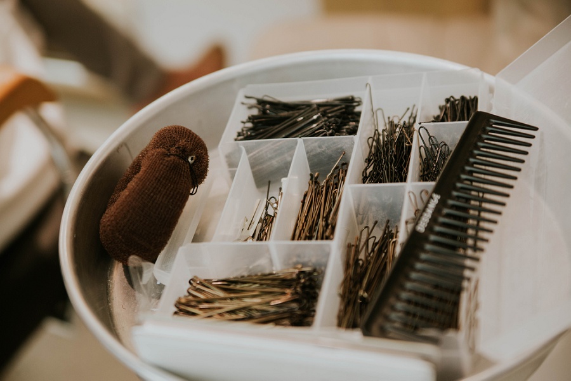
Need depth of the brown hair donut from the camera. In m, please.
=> 0.516 m
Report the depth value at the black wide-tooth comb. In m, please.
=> 0.485 m
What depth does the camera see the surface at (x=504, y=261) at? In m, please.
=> 0.468 m
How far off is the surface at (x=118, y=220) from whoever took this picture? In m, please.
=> 0.509 m
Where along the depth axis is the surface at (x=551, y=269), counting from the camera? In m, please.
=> 0.460 m
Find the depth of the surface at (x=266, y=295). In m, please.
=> 0.500 m
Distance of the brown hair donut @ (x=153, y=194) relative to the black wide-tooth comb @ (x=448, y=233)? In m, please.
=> 0.198 m
